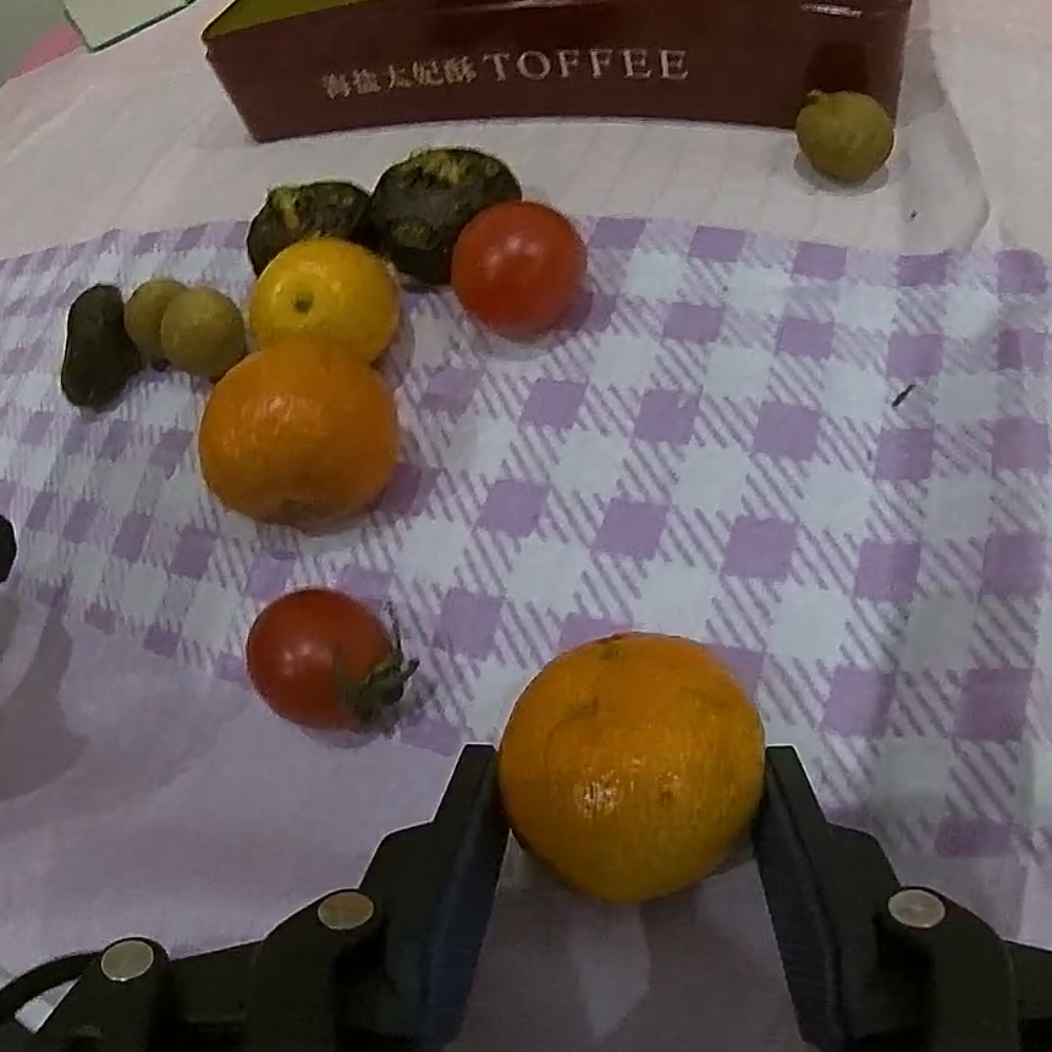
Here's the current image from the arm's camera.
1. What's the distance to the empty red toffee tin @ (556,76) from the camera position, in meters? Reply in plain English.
The empty red toffee tin @ (556,76) sits 0.19 meters from the camera.
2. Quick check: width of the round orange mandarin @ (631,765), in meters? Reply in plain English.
The physical width of the round orange mandarin @ (631,765) comes out to 0.04 meters.
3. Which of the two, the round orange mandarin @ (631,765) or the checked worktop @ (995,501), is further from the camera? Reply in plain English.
Depth comparison of the round orange mandarin @ (631,765) and the checked worktop @ (995,501): the farther is the checked worktop.
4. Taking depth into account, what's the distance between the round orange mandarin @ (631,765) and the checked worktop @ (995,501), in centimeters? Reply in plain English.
Taking depth into account, the round orange mandarin @ (631,765) and the checked worktop @ (995,501) are 9 centimeters apart.
